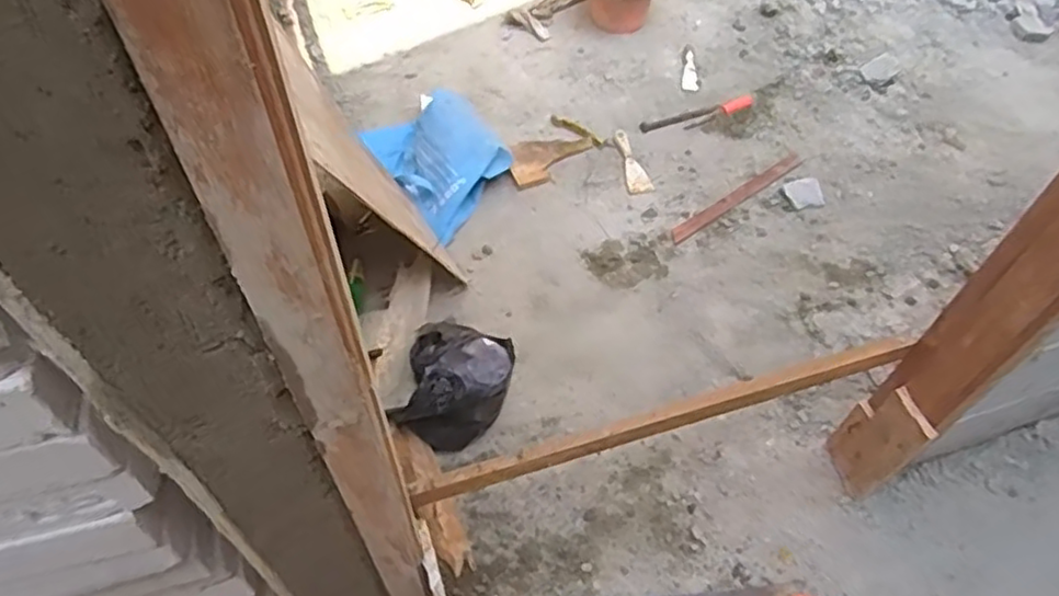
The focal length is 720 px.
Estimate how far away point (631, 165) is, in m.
1.849
